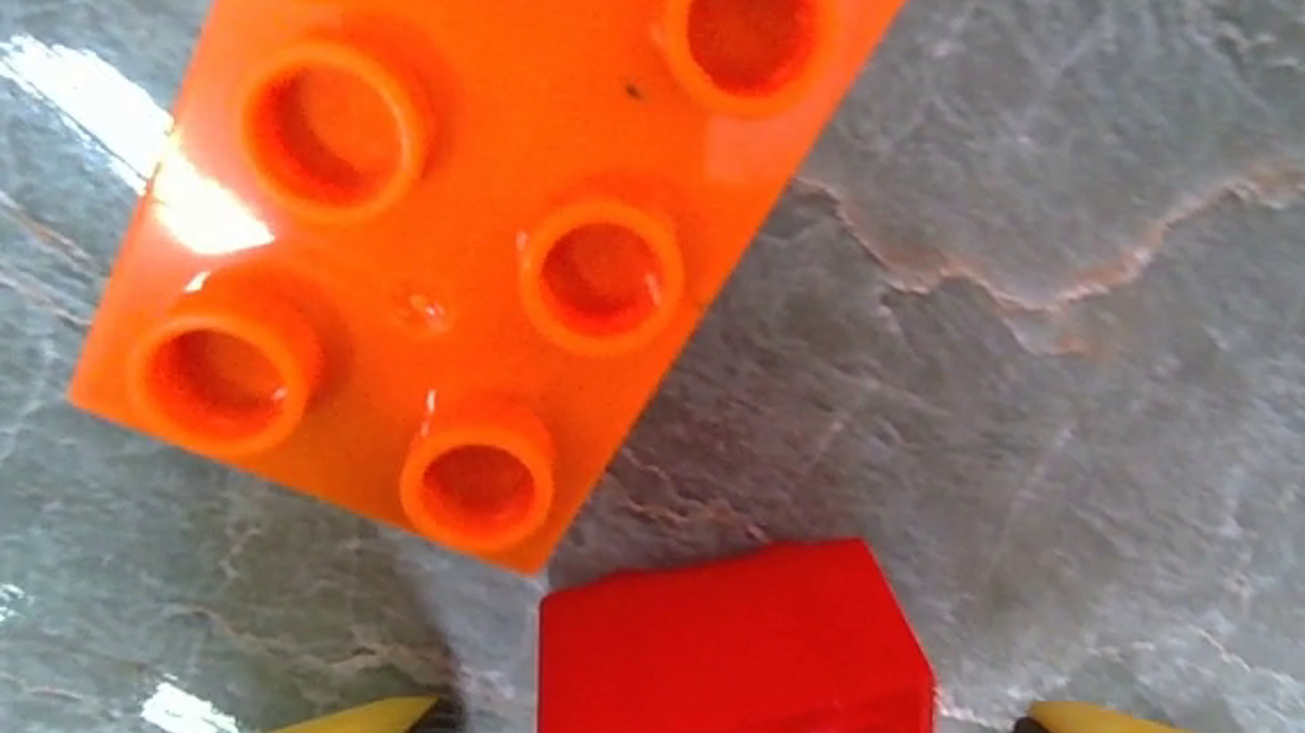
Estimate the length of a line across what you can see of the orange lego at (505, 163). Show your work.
Actual size ≈ 3.1 cm
Edge pixels: (200, 47), (740, 253)
Apparent size = √((740 − 200)² + (253 − 47)²) = 578 px
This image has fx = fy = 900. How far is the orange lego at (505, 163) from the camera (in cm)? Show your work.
Depth = focal length × actual size ÷ apparent size = 900 × 3.1 ÷ 578 = 4.8 cm
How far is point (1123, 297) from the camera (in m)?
0.085
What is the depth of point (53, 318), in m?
0.070
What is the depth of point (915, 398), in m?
0.087
